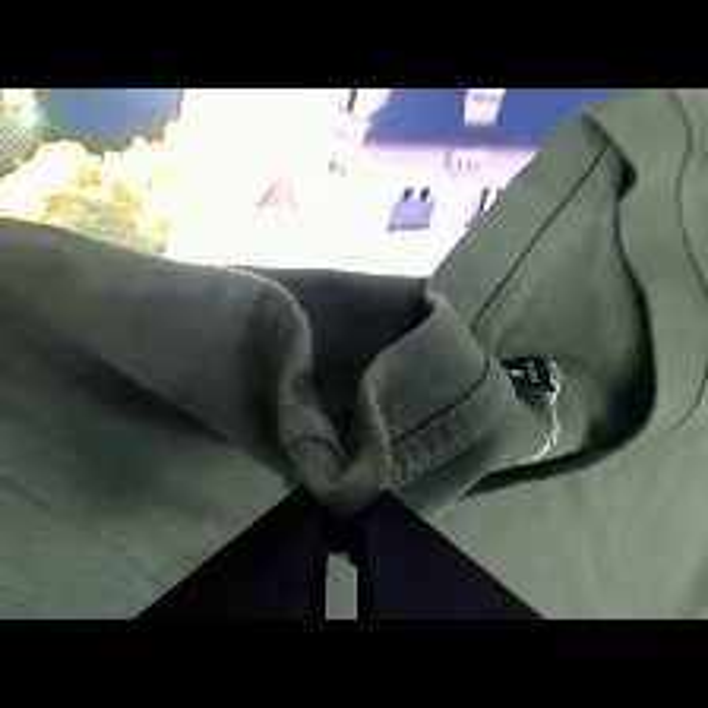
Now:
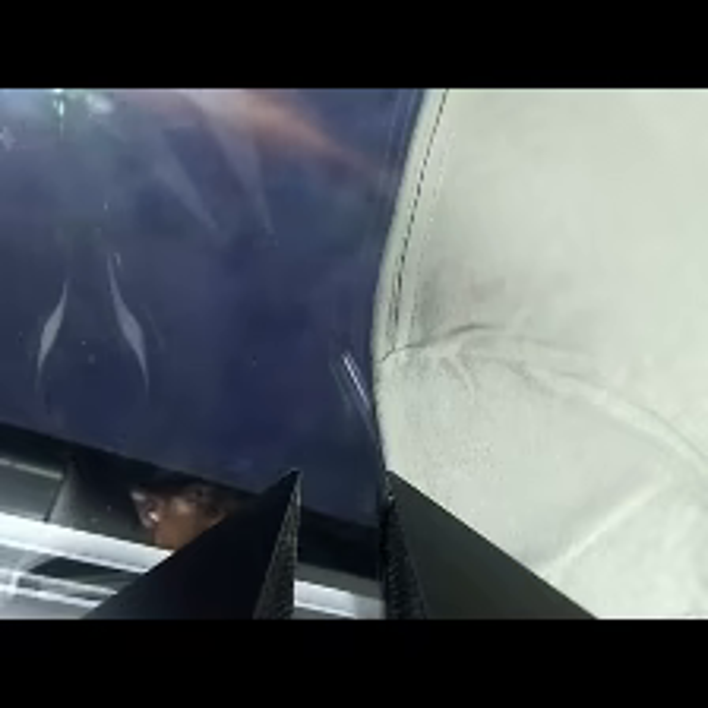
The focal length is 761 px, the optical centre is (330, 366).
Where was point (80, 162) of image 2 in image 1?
out of view
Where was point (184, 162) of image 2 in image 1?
out of view
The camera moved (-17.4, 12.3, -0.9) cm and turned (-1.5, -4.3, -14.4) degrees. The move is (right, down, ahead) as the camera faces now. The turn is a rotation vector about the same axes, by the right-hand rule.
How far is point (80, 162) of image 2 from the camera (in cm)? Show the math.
Match in image 1: out of view, so can't triangulate
Estimated depth ≈ 20.3 cm
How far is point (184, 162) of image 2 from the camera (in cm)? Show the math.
Match in image 1: out of view, so can't triangulate
Estimated depth ≈ 20.9 cm
